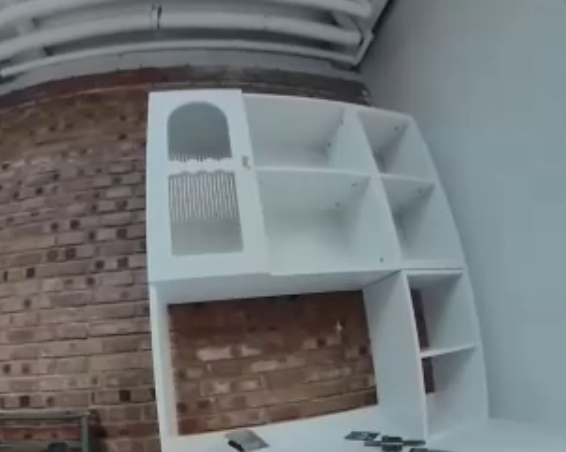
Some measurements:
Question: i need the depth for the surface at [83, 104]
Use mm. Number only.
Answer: 1229

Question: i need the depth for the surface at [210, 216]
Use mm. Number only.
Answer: 746

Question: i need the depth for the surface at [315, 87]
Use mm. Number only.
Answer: 1698

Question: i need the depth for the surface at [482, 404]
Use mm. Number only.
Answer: 741

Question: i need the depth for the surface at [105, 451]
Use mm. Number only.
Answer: 605

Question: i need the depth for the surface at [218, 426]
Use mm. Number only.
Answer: 755

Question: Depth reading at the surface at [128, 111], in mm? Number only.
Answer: 1261

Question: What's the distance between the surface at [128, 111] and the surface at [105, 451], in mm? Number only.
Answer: 1451

